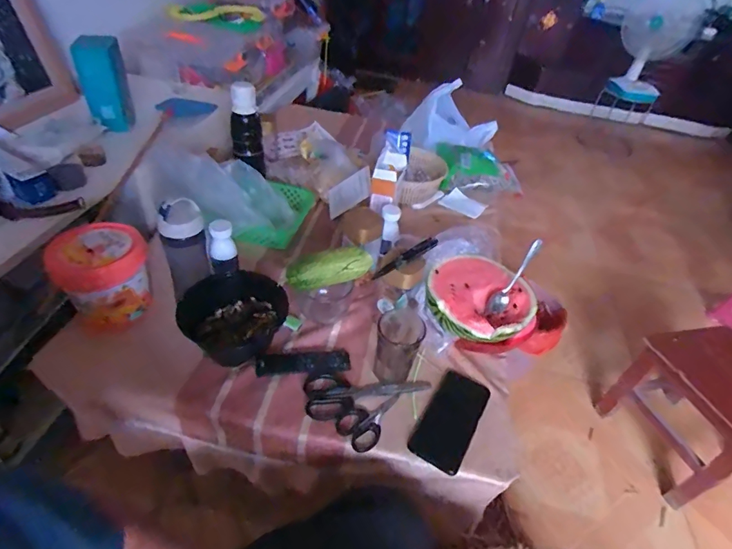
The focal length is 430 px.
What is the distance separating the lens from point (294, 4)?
1.663 meters

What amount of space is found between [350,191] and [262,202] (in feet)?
0.661

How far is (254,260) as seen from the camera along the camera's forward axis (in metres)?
0.898

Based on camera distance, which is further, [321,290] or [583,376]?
[583,376]

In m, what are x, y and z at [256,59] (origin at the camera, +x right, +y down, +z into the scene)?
(-0.365, -0.714, 1.428)

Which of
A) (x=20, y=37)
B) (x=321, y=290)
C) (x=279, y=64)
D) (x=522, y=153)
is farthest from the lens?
(x=522, y=153)

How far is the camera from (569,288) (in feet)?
4.956

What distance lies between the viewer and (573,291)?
4.980ft

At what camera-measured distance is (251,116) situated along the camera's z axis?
93.5 cm

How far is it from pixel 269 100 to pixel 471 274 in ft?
3.970

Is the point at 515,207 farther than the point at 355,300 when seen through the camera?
Yes

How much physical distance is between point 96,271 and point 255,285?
9.28 inches

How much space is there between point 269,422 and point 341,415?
106 mm

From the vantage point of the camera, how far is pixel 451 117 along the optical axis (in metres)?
1.273

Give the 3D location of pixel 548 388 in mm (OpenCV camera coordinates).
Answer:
(534, 334, 1255)

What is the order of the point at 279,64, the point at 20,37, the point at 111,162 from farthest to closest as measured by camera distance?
the point at 279,64 > the point at 20,37 > the point at 111,162

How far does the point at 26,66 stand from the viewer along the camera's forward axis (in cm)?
106.9

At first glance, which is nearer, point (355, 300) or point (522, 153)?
point (355, 300)

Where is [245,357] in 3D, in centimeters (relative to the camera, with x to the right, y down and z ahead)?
(-19.4, 13.3, 68.8)

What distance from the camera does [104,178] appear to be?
2.879 ft

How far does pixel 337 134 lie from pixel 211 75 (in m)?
0.429

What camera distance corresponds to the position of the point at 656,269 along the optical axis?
1.703m

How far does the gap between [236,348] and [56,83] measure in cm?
84.4
